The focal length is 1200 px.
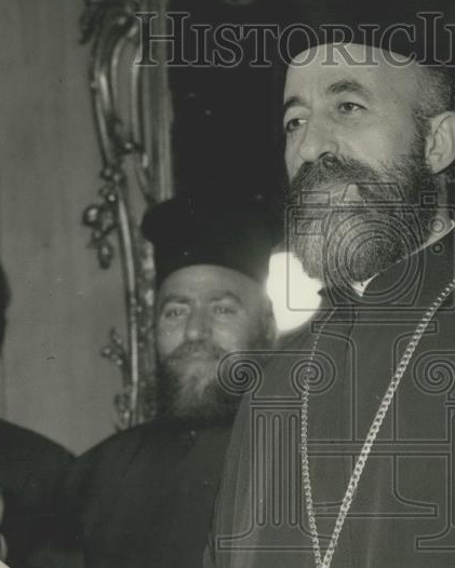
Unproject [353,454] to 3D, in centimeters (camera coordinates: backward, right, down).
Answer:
(-223, 24, 32)

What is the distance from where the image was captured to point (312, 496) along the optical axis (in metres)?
2.23

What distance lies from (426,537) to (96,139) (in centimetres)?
115

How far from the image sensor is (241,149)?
99.9 inches

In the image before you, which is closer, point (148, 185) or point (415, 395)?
point (415, 395)

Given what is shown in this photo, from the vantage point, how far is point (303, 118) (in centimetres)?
235

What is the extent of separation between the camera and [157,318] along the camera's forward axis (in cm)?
262

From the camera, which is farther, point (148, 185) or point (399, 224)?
point (148, 185)

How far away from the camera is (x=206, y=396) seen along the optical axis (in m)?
2.45

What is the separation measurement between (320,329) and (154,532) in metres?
0.53

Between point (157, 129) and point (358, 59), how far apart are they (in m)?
0.55

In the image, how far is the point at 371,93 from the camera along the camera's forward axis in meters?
2.29

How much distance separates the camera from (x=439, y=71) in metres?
2.31

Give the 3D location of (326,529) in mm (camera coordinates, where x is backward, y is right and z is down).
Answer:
(-2200, 184, 456)

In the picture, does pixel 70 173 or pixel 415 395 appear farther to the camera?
pixel 70 173

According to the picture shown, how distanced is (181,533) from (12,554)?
350 mm

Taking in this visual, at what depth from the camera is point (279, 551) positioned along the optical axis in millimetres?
2215

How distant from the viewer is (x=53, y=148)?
267cm

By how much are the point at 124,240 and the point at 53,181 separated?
0.20 metres

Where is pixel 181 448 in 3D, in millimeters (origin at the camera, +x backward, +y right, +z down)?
(-2458, -96, 339)

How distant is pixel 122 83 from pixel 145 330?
0.54 metres
